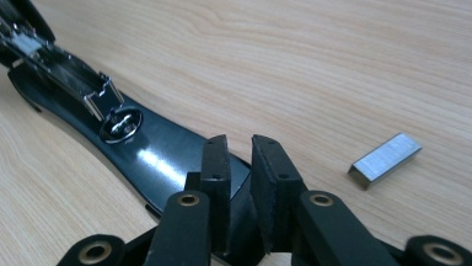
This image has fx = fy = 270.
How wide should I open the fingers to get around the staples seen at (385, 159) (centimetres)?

approximately 1.3 centimetres

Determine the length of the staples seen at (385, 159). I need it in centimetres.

approximately 3.7 centimetres

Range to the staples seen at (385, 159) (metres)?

approximately 0.135 metres

